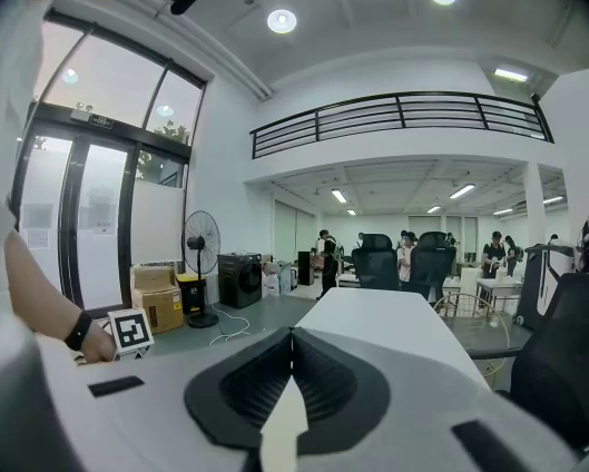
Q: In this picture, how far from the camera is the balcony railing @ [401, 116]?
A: about 223.3 cm
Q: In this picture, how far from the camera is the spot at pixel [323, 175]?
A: about 380.5 cm
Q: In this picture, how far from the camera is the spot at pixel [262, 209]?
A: about 421.0 cm
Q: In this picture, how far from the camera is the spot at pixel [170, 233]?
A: about 246.5 cm
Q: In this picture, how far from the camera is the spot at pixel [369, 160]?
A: about 245.4 cm
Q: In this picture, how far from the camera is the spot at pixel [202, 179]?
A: about 266.8 cm
